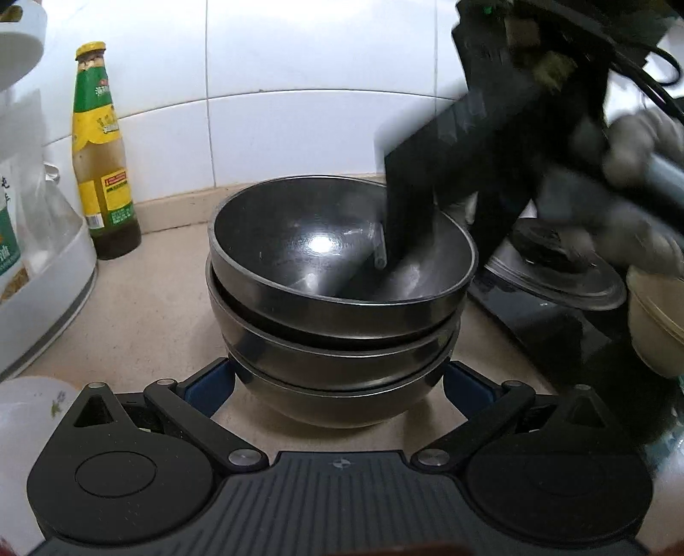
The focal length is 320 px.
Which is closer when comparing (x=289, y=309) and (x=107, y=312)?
(x=289, y=309)

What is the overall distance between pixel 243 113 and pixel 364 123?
0.169 m

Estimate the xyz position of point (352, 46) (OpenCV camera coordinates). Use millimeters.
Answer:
(16, -330, 344)

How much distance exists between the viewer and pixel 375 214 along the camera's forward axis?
0.565 ft

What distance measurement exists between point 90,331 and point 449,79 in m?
0.564

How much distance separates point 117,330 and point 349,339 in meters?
0.221

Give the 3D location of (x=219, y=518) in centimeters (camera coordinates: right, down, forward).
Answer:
(-2.1, 3.9, 4.1)

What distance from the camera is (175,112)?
0.325m

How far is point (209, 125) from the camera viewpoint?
0.350m

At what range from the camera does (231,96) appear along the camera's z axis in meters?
0.340

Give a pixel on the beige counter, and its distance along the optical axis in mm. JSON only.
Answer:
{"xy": [141, 324], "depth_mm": 219}

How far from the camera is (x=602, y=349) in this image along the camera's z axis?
0.601ft

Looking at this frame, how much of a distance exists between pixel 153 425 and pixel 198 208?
1.214 feet

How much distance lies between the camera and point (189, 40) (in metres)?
0.278

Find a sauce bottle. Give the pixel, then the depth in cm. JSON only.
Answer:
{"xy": [102, 162], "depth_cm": 26.0}

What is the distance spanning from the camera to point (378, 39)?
13.61 inches

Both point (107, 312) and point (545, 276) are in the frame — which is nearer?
point (107, 312)

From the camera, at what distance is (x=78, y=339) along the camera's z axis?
19.7 centimetres

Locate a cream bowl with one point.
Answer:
[654, 324]

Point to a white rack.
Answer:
[55,294]

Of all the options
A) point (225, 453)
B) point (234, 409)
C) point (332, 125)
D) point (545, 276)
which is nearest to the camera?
point (225, 453)
